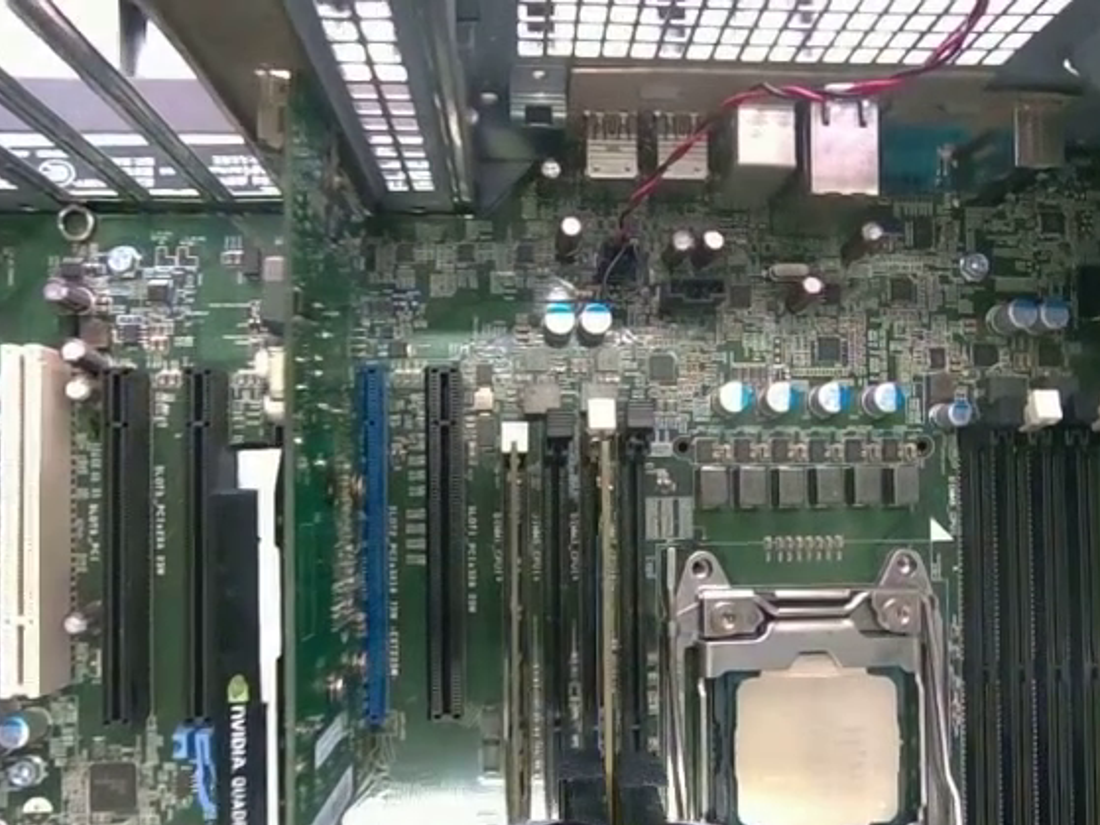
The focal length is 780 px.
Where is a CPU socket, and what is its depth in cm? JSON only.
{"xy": [815, 731], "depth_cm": 20.1}
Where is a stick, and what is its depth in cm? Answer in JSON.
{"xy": [609, 593], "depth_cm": 19.9}
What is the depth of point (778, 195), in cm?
20.1
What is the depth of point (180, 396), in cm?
20.3
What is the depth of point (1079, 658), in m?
0.209
